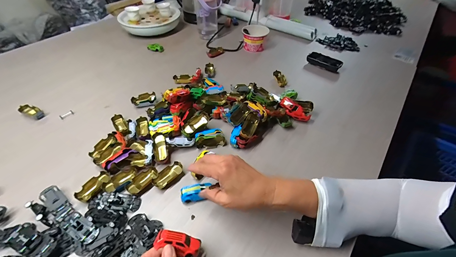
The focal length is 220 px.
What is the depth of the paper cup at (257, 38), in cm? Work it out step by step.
Edges: (255, 24), (255, 52)
True size ≈ 10.2 cm
Size in pixels = 52 − 24 = 28 px
Distance from the camera = focal length × true size / size in pixels = 220 × 10.2 / 28 = 80.1 cm
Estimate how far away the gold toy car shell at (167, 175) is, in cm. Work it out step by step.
Edges: (154, 186), (182, 164)
True size ≈ 7.0 cm
Size in pixels = √((182 − 154)² + (186 − 164)²) = 36 px
Distance from the camera = focal length × true size / size in pixels = 220 × 7.0 / 36 = 42.8 cm
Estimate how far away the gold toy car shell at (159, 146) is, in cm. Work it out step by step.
Edges: (159, 132), (162, 164)
True size ≈ 6.9 cm
Size in pixels = √((162 − 159)² + (164 − 132)²) = 32 px
Distance from the camera = focal length × true size / size in pixels = 220 × 6.9 / 32 = 47.4 cm
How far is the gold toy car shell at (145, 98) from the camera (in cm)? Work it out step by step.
Edges: (131, 102), (156, 97)
True size ≈ 7.0 cm
Size in pixels = √((156 − 131)² + (102 − 97)²) = 25 px
Distance from the camera = focal length × true size / size in pixels = 220 × 7.0 / 25 = 61.6 cm
